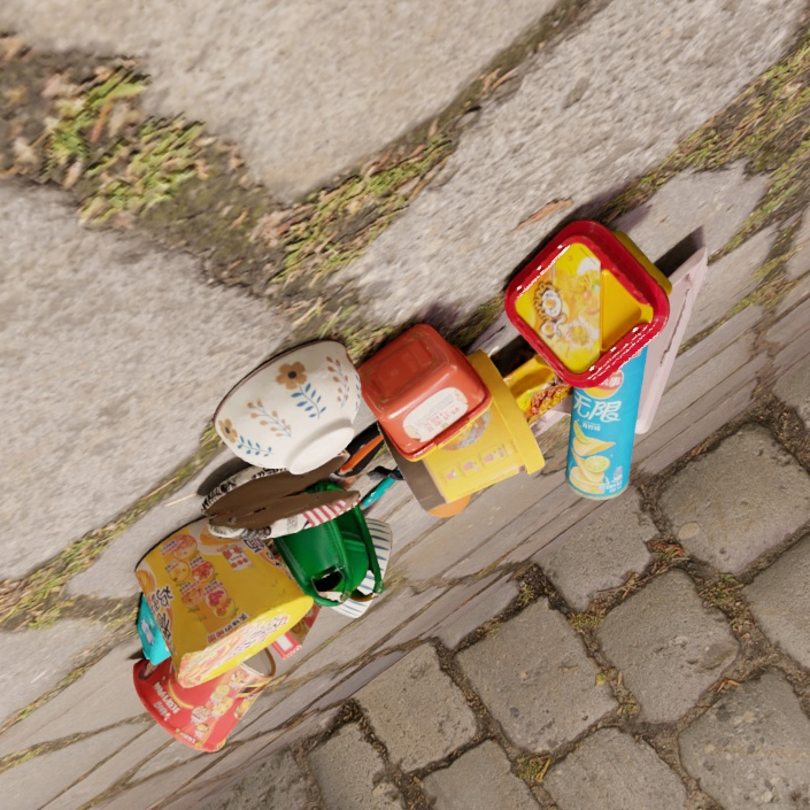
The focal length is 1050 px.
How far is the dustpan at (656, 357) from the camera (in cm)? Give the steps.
Edge pixels: (706, 249), (535, 433)
True span ≈ 28.7 cm
Span in the image = √((706 − 535)² + (433 − 249)²) = 251 px
Depth = focal length × true span / span in the image = 1050 × 28.7 / 251 = 120.1 cm
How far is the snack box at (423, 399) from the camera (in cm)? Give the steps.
Edge pixels: (387, 343), (452, 436)
True span ≈ 9.2 cm
Span in the image = √((452 − 387)² + (436 − 343)²) = 113 px
Depth = focal length × true span / span in the image = 1050 × 9.2 / 113 = 85.5 cm
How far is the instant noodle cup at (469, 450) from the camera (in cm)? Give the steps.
Edge pixels: (473, 352), (538, 472)
True span ≈ 12.1 cm
Span in the image = √((538 − 473)² + (472 − 352)²) = 136 px
Depth = focal length × true span / span in the image = 1050 × 12.1 / 136 = 93.4 cm
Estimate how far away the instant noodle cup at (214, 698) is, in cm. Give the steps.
Edge pixels: (132, 675), (274, 675)
True span ≈ 16.2 cm
Span in the image = 274 − 132 = 142 px
Depth = focal length × true span / span in the image = 1050 × 16.2 / 142 = 119.8 cm
